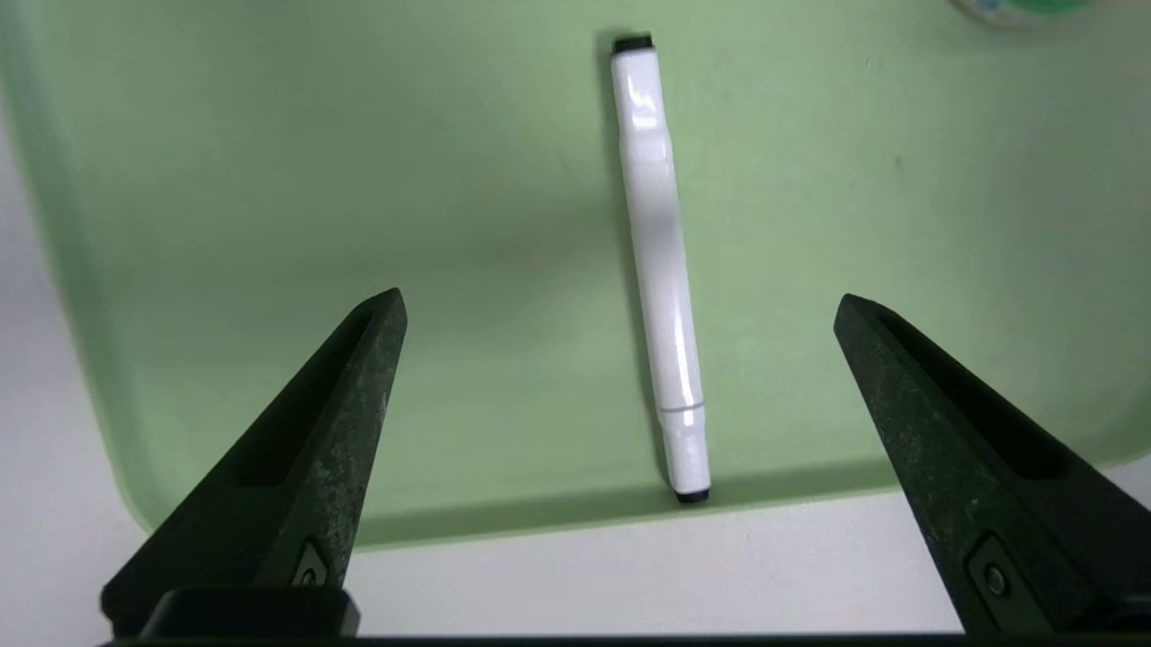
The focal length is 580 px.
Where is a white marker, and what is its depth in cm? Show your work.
Pixel: (661, 270)
Edge pixels: (631, 35), (690, 502)
Size in the image = √((690 − 631)² + (502 − 35)²) = 471 px
Real size ≈ 15.1 cm
Distance = focal length × real size / size in the image = 580 × 15.1 / 471 = 18.6 cm
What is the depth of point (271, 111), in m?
0.178
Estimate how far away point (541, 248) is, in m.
0.193
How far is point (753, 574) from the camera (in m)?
0.228
